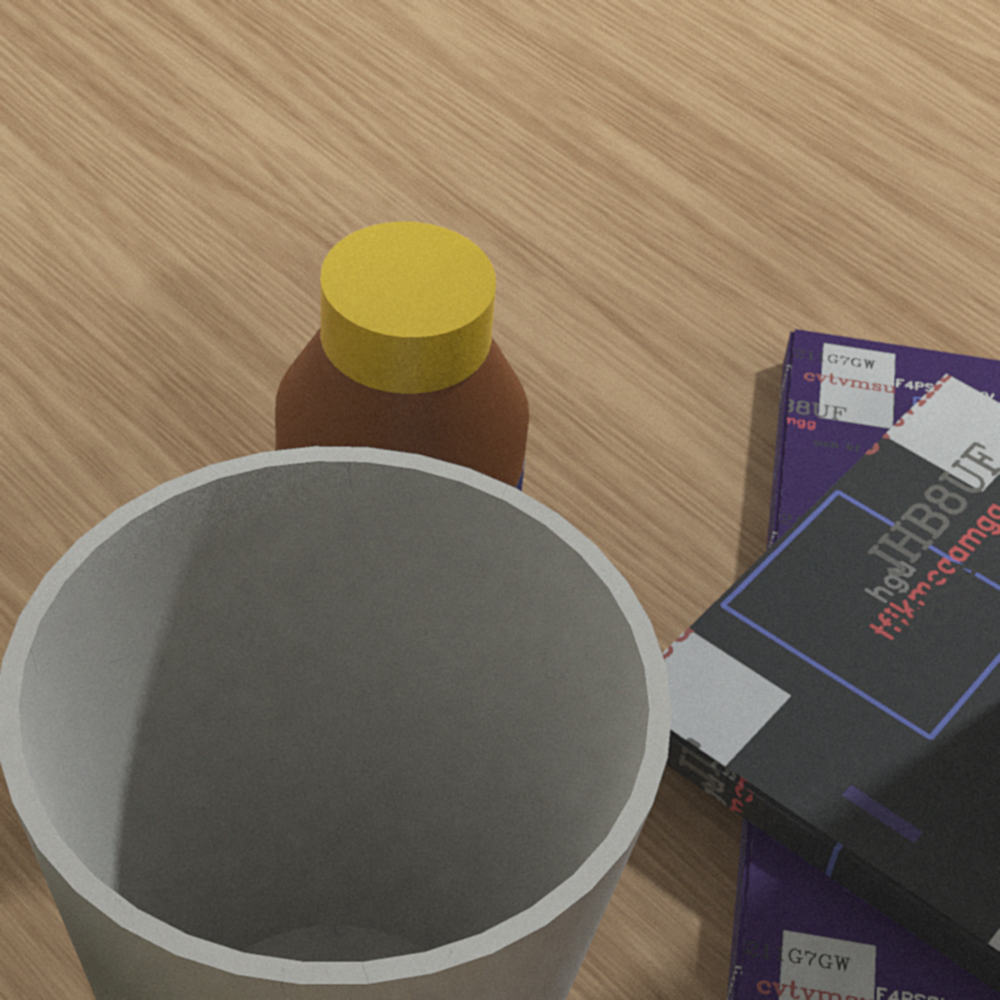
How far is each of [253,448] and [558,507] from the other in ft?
0.229

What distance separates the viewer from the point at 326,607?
0.322 m

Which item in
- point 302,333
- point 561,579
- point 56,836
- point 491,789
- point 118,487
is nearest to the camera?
point 56,836

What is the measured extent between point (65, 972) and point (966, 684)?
17.9cm

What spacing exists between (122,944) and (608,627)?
0.082 metres

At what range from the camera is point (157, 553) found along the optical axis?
30.0cm

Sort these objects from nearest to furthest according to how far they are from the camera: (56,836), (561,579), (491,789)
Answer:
(56,836)
(561,579)
(491,789)

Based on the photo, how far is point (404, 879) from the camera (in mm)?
362

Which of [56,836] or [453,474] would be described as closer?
[56,836]

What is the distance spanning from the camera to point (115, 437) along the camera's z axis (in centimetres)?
45.9

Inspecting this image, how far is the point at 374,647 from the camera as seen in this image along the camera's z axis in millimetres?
328

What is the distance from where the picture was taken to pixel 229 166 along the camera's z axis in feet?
1.730

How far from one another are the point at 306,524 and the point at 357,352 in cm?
4.4

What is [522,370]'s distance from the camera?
0.483m

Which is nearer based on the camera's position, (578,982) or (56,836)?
(56,836)

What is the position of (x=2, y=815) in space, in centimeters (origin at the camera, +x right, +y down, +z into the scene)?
(-9.5, 6.0, 38.9)

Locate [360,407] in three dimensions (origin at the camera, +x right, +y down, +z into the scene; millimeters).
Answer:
(-24, -16, 351)

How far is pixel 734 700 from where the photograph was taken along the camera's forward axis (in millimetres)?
393

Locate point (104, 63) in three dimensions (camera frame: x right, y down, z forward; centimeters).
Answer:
(-10.7, -11.8, 55.4)

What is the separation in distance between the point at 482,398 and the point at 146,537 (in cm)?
8.0

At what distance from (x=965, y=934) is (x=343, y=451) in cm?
14.7

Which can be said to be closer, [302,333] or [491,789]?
[491,789]

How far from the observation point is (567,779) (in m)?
0.313
